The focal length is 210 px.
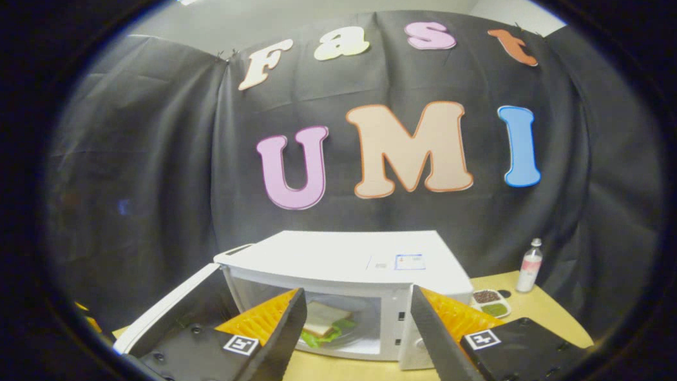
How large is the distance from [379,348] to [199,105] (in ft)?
4.012

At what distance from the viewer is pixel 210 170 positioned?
2.750 feet

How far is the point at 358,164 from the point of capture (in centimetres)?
65.8

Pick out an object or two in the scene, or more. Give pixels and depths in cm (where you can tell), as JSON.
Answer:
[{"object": "small dish", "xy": [489, 302], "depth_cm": 38.7}, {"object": "sandwich", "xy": [324, 322]}]

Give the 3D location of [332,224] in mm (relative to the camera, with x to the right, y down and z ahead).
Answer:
(-20, 132, 695)

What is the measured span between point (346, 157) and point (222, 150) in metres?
0.586

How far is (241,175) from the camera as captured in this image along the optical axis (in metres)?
0.799

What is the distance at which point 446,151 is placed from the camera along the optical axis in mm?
569

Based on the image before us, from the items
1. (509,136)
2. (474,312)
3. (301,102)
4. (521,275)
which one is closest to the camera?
(474,312)

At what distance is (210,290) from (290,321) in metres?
0.276

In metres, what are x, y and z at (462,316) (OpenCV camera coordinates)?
(0.073, 0.084, 0.084)

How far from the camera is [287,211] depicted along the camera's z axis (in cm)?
74.3

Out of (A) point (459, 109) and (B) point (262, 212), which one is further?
(B) point (262, 212)

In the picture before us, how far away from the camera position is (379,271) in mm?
275

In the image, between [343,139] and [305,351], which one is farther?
[343,139]

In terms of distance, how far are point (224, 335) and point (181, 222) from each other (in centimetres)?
90.4

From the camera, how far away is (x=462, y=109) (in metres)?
0.540

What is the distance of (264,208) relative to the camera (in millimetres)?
773
